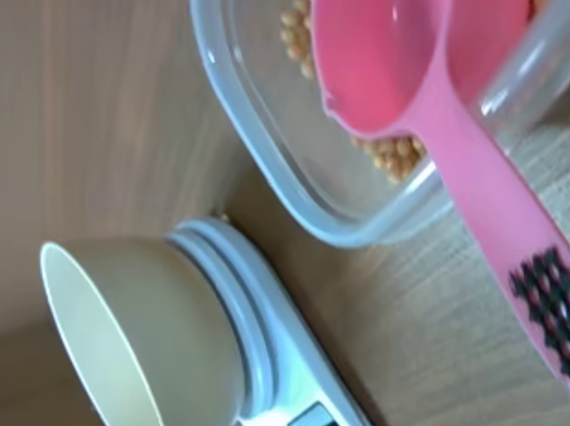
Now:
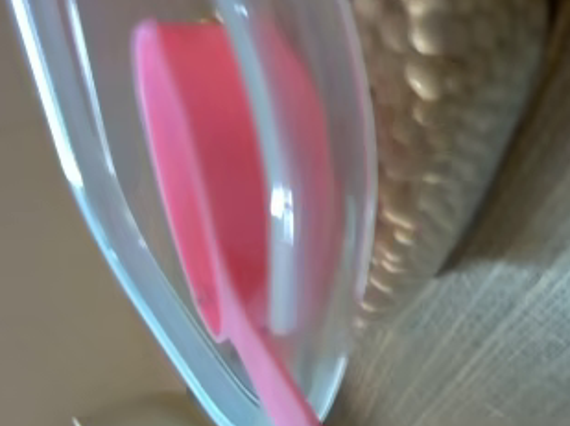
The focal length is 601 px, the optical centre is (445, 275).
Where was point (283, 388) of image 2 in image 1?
[484, 146]
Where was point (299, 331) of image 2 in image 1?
[511, 102]
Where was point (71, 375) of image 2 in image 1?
out of view
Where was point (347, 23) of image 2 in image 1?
out of view
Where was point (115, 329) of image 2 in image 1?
[35, 186]
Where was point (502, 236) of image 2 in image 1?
out of view
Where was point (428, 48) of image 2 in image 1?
out of view
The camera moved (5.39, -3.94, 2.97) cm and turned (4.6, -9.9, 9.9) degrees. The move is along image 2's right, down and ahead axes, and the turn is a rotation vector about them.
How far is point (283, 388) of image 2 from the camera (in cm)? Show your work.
In image 1: (484, 146)
Lens distortion: small
With the camera's turn undone = (484, 146) rotated by (-4.6, 9.9, -9.9) degrees = (570, 179)
Parallax in x = 570 − 283 = 287 px
Pixels from centre = 570 − 445 = 125 px
Depth = (focal length × move right − pixels from centre × move ahead) ÷ parallax = (601 × 5.39 − 125 × 2.97) ÷ 287 = (3239.39 − 371.25) ÷ 287 = 2868.14 ÷ 287 = 10.0 cm
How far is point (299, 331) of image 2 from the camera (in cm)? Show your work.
In image 1: (511, 102)
Lens distortion: small
With the camera's turn undone = (511, 102) rotated by (-4.6, 9.9, -9.9) degrees = (589, 131)
Parallax in x = 589 − 299 = 290 px
Pixels from centre = 589 − 445 = 144 px
Depth = (focal length × move right − pixels from centre × move ahead) ÷ parallax = (601 × 5.39 − 144 × 2.97) ÷ 290 = (3239.39 − 427.68) ÷ 290 = 2811.71 ÷ 290 = 9.7 cm
